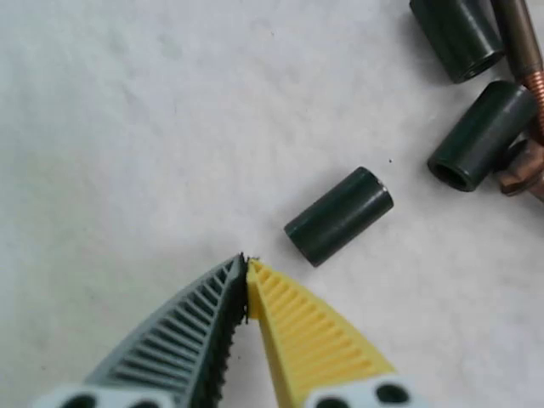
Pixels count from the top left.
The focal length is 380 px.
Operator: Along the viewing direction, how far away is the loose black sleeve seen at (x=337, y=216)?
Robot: 5.4 inches
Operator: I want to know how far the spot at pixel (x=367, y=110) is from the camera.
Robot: 6.1 inches
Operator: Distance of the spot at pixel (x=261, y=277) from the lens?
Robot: 4.8 inches
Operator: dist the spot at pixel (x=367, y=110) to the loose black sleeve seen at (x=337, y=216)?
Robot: 1.9 inches
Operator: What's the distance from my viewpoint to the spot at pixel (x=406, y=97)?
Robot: 6.1 inches
